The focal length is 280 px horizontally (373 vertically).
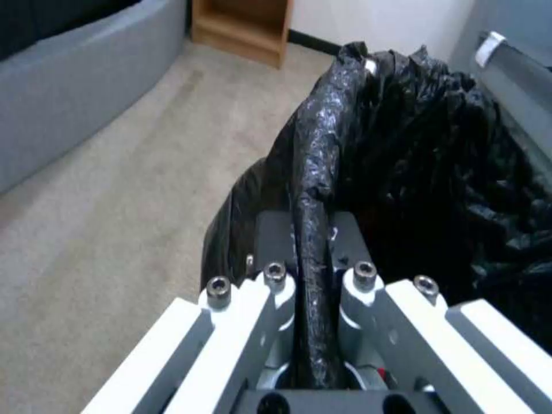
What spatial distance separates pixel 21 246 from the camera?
0.51m

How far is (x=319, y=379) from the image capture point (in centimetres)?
8.5

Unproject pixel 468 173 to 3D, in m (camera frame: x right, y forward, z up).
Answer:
(0.137, 0.199, 0.017)

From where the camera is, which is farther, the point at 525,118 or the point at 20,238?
the point at 525,118

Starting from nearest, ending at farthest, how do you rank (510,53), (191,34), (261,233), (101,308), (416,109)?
(261,233) < (416,109) < (101,308) < (510,53) < (191,34)

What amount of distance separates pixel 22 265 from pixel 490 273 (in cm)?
66.9

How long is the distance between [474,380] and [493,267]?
0.653 ft

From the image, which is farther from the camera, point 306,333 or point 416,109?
point 416,109

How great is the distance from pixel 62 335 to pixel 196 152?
44.6 cm

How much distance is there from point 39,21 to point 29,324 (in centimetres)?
44.3

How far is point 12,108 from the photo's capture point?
21.00 inches

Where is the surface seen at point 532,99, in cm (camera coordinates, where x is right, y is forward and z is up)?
(77.6, 84.9, 24.3)

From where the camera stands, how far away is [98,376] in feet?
1.36

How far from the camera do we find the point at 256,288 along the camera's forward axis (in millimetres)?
82

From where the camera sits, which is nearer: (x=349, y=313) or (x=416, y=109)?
(x=349, y=313)

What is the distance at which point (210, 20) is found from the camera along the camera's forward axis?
123.3 cm

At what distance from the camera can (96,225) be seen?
56.9 cm

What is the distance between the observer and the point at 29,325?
0.44 m

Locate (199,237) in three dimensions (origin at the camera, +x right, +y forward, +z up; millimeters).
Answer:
(-165, 605, -51)

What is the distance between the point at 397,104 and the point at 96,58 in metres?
0.76

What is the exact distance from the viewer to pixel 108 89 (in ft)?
2.43

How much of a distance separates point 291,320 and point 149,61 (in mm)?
958

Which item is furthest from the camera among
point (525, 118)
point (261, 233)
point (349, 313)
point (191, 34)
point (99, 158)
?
point (191, 34)
